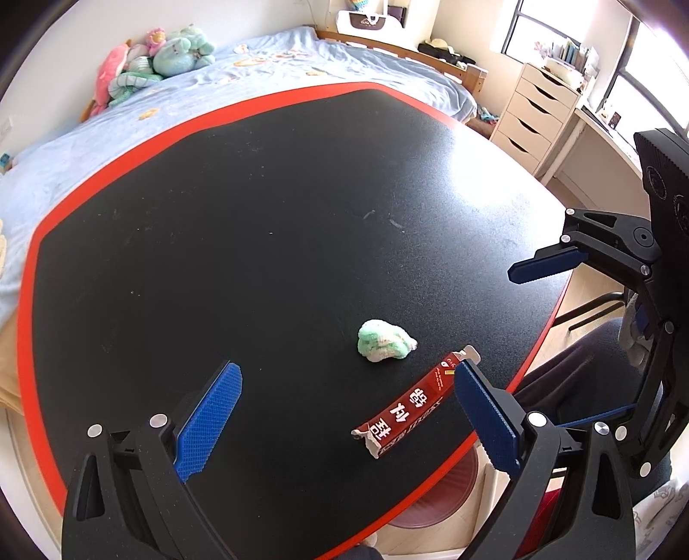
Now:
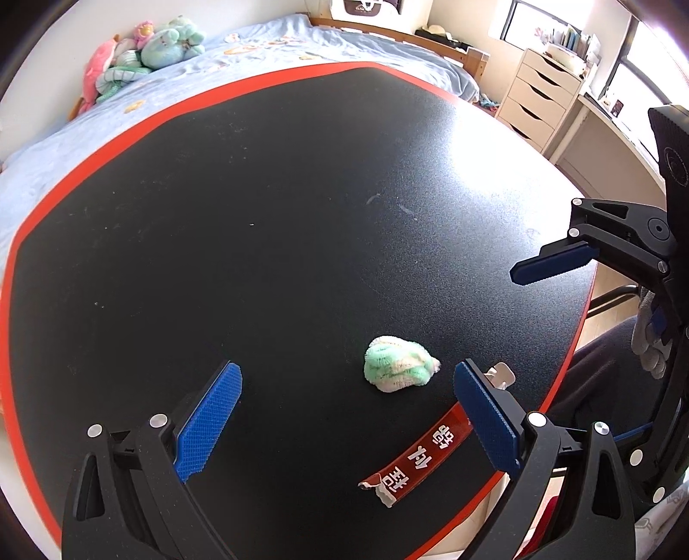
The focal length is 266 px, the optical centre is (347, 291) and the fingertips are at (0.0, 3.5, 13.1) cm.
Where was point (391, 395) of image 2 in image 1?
[377, 364]
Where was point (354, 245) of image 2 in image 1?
[351, 252]
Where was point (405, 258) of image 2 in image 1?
[393, 262]
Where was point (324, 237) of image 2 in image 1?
[327, 245]
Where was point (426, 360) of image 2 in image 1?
[405, 339]
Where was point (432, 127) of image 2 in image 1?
[424, 149]
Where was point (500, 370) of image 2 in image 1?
[468, 352]
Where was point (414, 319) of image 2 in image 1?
[397, 309]
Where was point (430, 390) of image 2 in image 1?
[408, 363]
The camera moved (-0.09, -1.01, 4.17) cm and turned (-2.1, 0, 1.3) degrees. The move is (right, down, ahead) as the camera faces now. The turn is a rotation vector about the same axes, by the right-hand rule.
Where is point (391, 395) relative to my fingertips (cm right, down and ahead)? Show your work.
Match in image 1: (377, 364)
Lens distortion: too large to triangulate
Depth by eye ~ 12.1 cm
Right of the camera ~ 2.1 cm
Down from the camera ~ 5.1 cm
From the fingertips = (right, down, depth) - fingertips = (2.1, 5.1, 12.1) - (0.0, 3.5, 13.1) = (2.1, 1.6, -1.0) cm
Would the fingertips close on that exact spot? maybe
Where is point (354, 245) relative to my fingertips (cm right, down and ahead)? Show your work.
Match in image 1: (351, 252)
Lens distortion: small
With the camera's turn undone = (351, 252) rotated by (2.1, 0, -1.3) degrees = (350, 242)
Parallax in x = 350 - 354 = -4 px, too small to triangulate
Depth by eye ~ 15.8 cm
Right of the camera = (x - centre x) * depth / focal length = (354 - 347) * 15.8 / 266 = 0.4 cm
Down from the camera = (y - centre y) * depth / focal length = (245 - 291) * 15.8 / 266 = -2.7 cm
From the fingertips = (right, down, depth) - fingertips = (0.4, -2.7, 15.8) - (0.0, 3.5, 13.1) = (0.4, -6.2, 2.7) cm
Would the fingertips close on that exact spot? no
